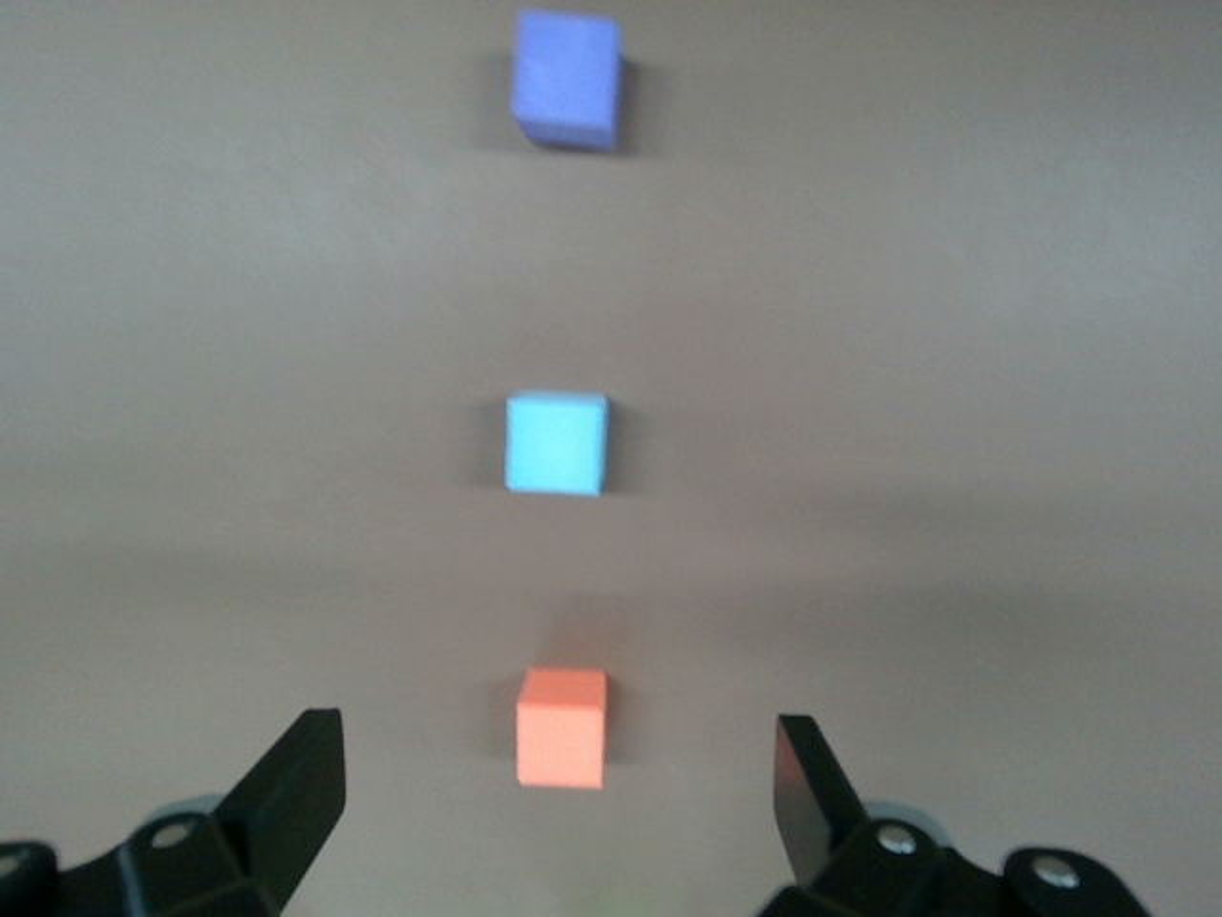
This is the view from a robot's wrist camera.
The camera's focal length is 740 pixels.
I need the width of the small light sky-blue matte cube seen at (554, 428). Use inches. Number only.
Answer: 2.5
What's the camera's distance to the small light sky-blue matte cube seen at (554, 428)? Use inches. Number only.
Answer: 18.9
